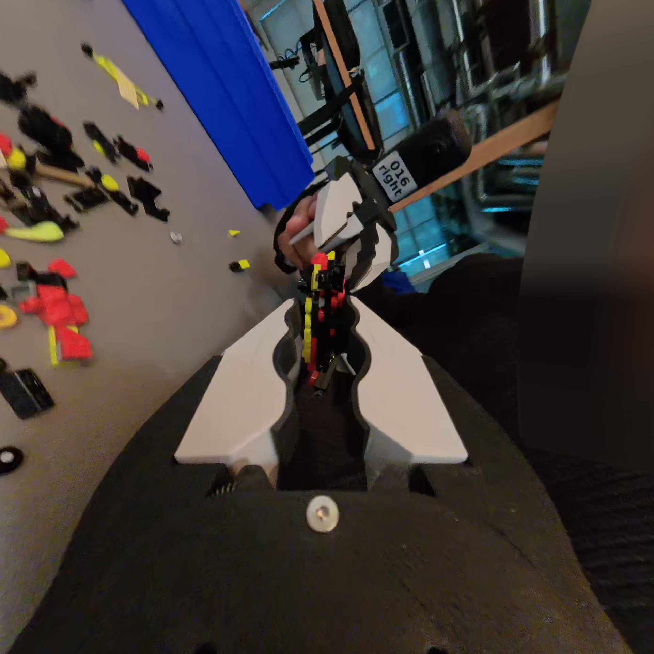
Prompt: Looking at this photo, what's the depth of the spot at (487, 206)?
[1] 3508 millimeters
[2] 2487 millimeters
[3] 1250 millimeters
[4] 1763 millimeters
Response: 1

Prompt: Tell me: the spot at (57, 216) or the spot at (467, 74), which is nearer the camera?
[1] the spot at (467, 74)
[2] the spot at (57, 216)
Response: 2

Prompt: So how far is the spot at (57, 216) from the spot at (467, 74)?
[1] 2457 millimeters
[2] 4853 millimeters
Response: 2

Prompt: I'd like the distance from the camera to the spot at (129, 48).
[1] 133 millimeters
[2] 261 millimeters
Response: 2

